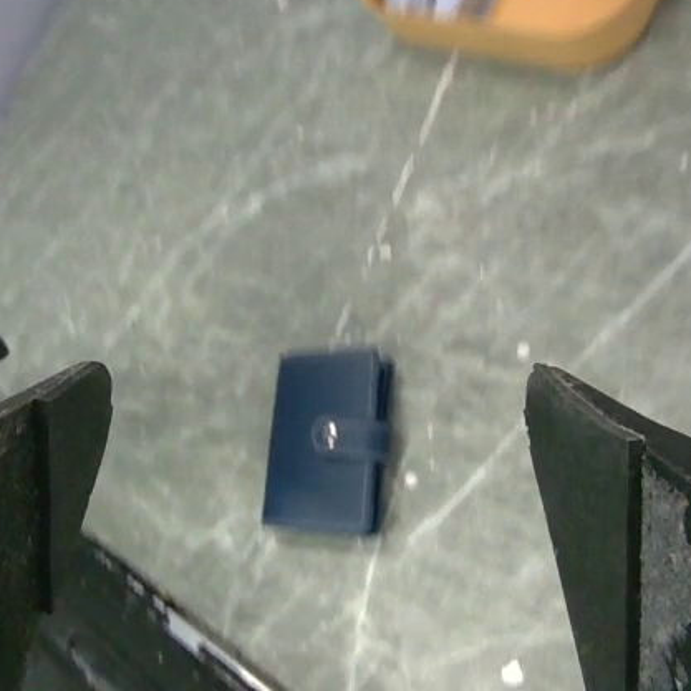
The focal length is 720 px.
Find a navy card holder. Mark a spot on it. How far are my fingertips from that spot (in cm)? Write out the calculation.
Where the fingertips would meet: pixel (316, 380), depth ≈ 14.9 cm
Navy card holder: pixel (328, 443), depth ≈ 40.5 cm
Ahead = object depth − fingertip depth = 40.5 − 14.9 = 25.6 cm
Right of the fingertips ≈ -0.3 cm
Down from the fingertips ≈ 6.8 cm
Straight-line distance = √(ahead² + right² + down²) = √(25.6² + (-0.3)² + 6.8²) = 26.5 cm
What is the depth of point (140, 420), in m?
0.518
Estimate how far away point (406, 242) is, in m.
0.451
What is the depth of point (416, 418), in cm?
41.2
